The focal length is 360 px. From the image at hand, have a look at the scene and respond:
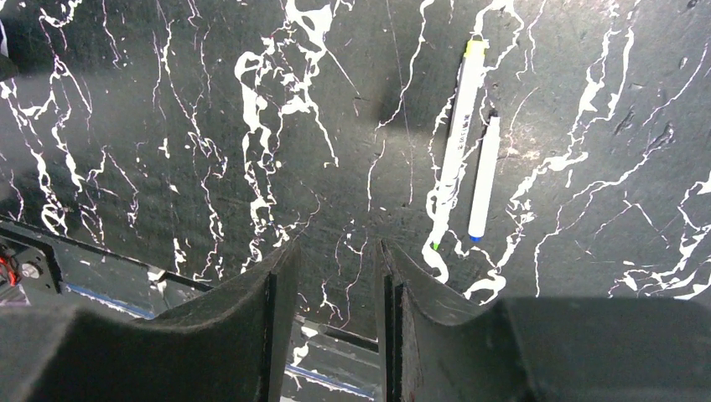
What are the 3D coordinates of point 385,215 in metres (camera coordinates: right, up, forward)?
(0.021, -0.008, 0.257)

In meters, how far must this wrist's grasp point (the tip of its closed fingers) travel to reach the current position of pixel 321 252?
0.140

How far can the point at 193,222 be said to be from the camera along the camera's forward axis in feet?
0.994

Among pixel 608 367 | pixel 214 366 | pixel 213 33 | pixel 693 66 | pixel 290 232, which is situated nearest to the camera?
pixel 608 367

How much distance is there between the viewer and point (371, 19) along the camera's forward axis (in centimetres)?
19.8

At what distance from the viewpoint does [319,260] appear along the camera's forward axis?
0.956ft

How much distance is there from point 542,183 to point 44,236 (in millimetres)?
455

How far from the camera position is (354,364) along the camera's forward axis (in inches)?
13.74

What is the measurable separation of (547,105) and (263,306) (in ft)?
0.601

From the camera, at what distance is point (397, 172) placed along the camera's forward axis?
9.41 inches

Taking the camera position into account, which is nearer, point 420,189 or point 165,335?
point 165,335

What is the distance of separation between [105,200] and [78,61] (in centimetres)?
11.8

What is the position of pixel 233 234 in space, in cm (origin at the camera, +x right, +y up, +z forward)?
(-10.1, -2.4, 29.9)

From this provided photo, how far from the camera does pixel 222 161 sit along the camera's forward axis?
0.873ft

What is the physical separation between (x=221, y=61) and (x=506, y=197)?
0.656 ft

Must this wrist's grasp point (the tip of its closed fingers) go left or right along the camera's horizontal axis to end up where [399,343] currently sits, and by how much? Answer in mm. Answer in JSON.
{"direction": "right", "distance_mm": 20}

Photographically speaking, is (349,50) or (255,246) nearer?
(349,50)

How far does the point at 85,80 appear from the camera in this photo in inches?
10.22

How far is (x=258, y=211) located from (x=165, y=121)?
9.2cm

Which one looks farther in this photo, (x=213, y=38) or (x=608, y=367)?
(x=213, y=38)

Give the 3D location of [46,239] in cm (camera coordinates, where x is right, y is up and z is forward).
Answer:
(-31.5, -3.6, 36.5)

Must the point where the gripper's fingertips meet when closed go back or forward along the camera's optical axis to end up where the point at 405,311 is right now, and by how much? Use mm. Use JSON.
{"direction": "back", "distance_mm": 60}

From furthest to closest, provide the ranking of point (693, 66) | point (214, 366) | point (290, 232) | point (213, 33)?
point (290, 232)
point (213, 33)
point (693, 66)
point (214, 366)

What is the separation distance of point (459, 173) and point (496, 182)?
0.078 feet

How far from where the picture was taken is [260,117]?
242 millimetres

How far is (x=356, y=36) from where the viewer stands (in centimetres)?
20.4

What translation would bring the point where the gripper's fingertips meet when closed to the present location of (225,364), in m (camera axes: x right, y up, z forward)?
(-0.017, -0.014, -0.079)
